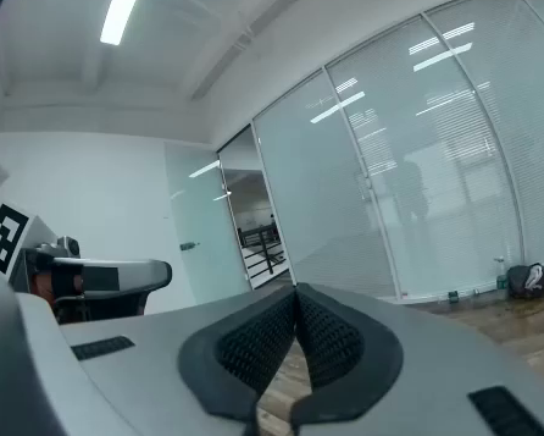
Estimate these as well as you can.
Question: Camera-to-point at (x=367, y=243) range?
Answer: 1.49m

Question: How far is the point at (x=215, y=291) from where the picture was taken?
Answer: 2.39m

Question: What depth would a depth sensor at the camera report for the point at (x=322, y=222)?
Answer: 1.76m

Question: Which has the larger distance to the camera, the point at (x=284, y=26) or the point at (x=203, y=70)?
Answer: the point at (x=203, y=70)

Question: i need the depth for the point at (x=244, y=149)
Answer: 2.56m

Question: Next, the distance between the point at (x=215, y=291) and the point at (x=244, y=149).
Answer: 1.99m

